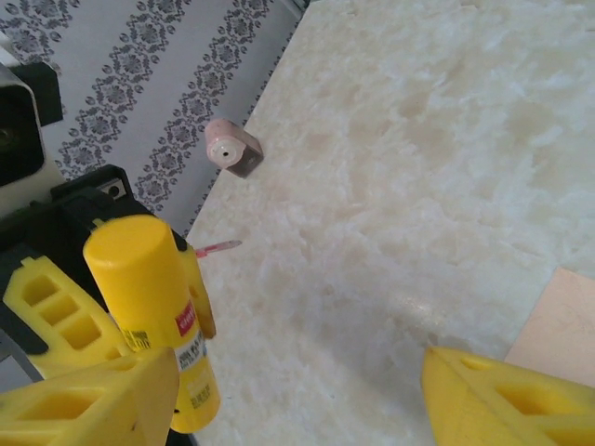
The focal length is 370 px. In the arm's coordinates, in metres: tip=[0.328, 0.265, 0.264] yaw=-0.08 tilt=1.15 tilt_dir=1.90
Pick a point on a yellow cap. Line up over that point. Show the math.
Yellow cap: at (133, 260)
Spot straight below the gripper: (538, 412)
Error right in the image ≈ -0.030 m
Error up in the image ≈ 0.027 m
Image right, in the arm's axes = (cos(yaw), sin(yaw)) = (cos(-0.08), sin(-0.08)) = (0.997, -0.080)
Image up, in the arm's axes = (-sin(yaw), cos(yaw)) = (0.080, 0.997)
Move = error right × image right + error up × image up = -0.030 × (0.997, -0.080) + 0.027 × (0.080, 0.997) = (-0.028, 0.029) m
Target = tip + move = (0.328, 0.265) + (-0.028, 0.029) = (0.300, 0.294) m
Distance to move = √((-0.028)² + 0.029²) = 0.040 m
Lined up before moving (within 0.02 m)? 0.040 ≥ 0.02, so no
